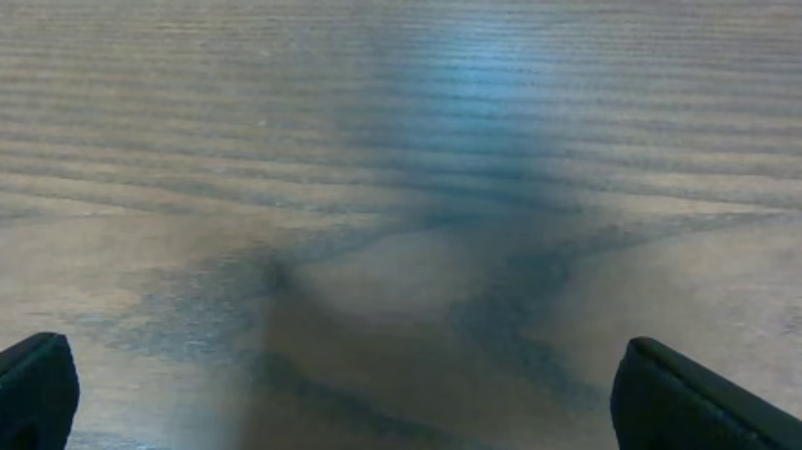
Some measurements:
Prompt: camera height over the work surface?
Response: The camera is at 186 mm.

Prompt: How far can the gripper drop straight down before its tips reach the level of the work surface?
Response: The tips are 86 mm up.

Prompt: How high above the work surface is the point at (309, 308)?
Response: It's 0 mm up.

